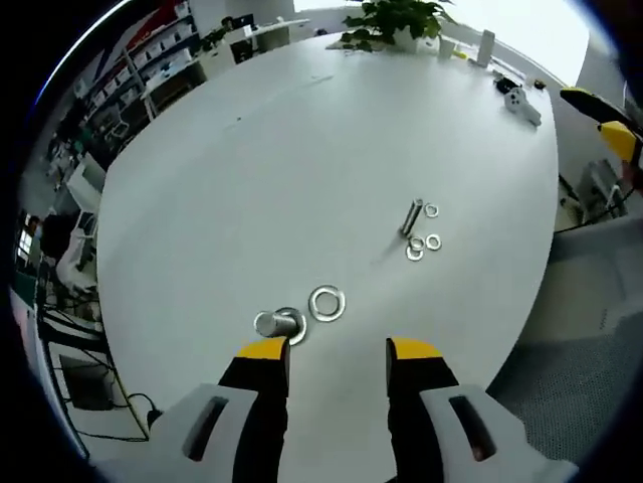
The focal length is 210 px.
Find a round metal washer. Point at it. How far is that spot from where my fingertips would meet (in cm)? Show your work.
Where the fingertips would meet: at (331, 327), depth ≈ 12.4 cm
Round metal washer: at (327, 289), depth ≈ 21.0 cm
Forward = object depth - fingertip depth = 21.0 - 12.4 = 8.6 cm
Right of the fingertips ≈ -0.6 cm
Down from the fingertips ≈ -0.7 cm
Straight-line distance = √(forward² + right² + down²) = √(8.6² + (-0.6)² + (-0.7)²) = 8.6 cm
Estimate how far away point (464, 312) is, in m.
0.19
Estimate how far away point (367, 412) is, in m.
0.16
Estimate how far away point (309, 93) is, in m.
0.38
